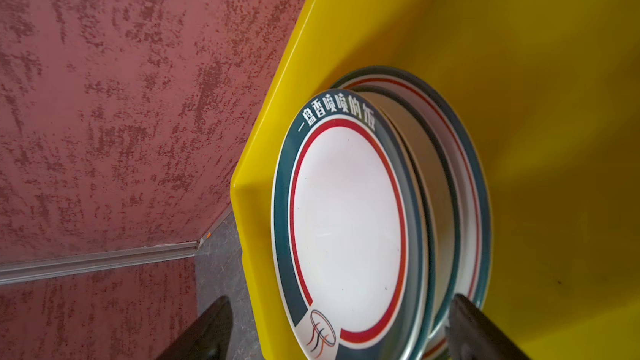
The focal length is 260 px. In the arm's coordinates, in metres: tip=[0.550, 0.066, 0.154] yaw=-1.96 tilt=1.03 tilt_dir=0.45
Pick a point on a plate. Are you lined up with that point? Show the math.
Plate: pixel (347, 213)
Where the gripper would land if lowered vertically: (402, 289)
Error right in the image: about -0.054 m
Error up in the image: about 0.032 m
Image right, in the arm's axes = (cos(yaw), sin(yaw)) = (cos(-1.96), sin(-1.96)) = (-0.379, -0.925)
Image up, in the arm's axes = (-sin(yaw), cos(yaw)) = (0.925, -0.379)
Move = error right * image right + error up * image up = -0.054 * (-0.379, -0.925) + 0.032 * (0.925, -0.379) = (0.050, 0.038) m
Goal = tip + move = (0.550, 0.066) + (0.050, 0.038) = (0.600, 0.104) m
Length of the move = sqrt(0.050^2 + 0.038^2) = 0.063 m
Lined up (within 0.02 m)? 0.063 >= 0.02, so no
